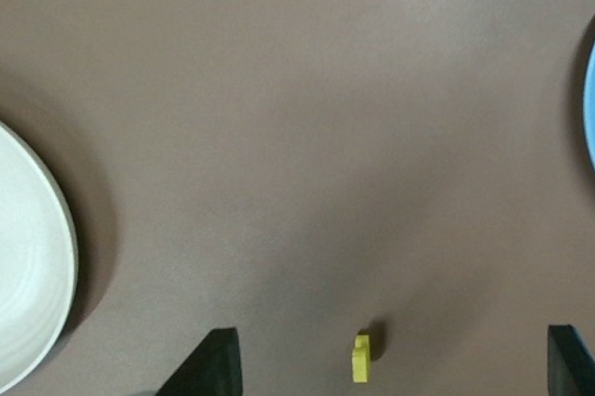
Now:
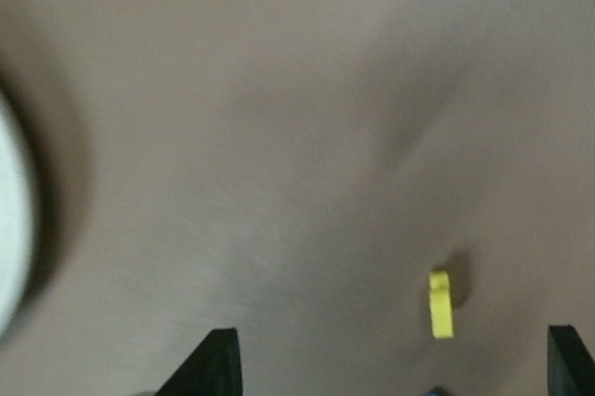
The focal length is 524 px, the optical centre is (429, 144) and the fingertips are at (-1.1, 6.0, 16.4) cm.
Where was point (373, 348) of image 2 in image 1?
[310, 386]
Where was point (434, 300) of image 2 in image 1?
[356, 355]
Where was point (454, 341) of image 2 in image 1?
[368, 385]
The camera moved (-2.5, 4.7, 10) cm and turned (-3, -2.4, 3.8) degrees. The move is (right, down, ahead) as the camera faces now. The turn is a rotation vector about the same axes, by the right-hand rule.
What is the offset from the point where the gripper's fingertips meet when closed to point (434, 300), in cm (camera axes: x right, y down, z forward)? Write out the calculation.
Match in image 1: (356, 355)
Lens distortion: small
Corrected for the turn = (356, 355) rotated by (3, 2.4, -3.8) degrees = (392, 326)
Disparity in x = 392 − 434 = -42 px
Pixels from centre = 392 − 429 = -37 px
Depth = (focal length × move right − pixels from centre × move ahead) / disparity = (524 × (-2.5) − (-37) × 10) / (-42) = (-1310 − (-370)) / (-42) = -940 / (-42) = 22.4 cm
Right of the camera = (x − centre x) × depth / focal length = (434 − 429) × 22.4 / 524 = 0.2 cm
Down from the camera = (y − centre y) × depth / focal length = (300 − 144) × 22.4 / 524 = 6.7 cm
From the fingertips = (right, down, depth) − fingertips = (0.2, 6.7, 22.4) − (-1.1, 6.0, 16.4) = (1.3, 0.7, 6.0) cm
Would closing now pinch that exact spot? no
